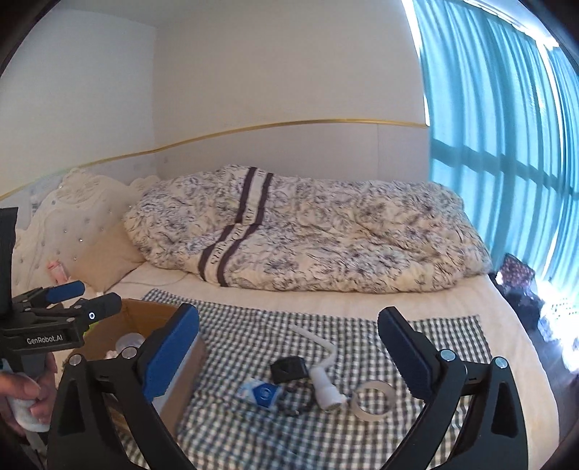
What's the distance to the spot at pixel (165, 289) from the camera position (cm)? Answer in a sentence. From the viewpoint of this photo, the spot at pixel (165, 289) is 74 cm away.
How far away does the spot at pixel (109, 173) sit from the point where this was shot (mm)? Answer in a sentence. Seen from the camera, the spot at pixel (109, 173) lies at a depth of 1154 mm.
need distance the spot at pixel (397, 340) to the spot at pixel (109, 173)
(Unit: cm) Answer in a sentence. The spot at pixel (397, 340) and the spot at pixel (109, 173) sit about 179 cm from each other.
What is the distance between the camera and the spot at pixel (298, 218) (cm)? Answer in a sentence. The distance from the camera to the spot at pixel (298, 218) is 97 cm.
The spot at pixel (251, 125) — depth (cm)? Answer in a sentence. In this image, the depth of the spot at pixel (251, 125) is roughly 132 cm.
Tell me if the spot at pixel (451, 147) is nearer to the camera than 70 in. Yep.
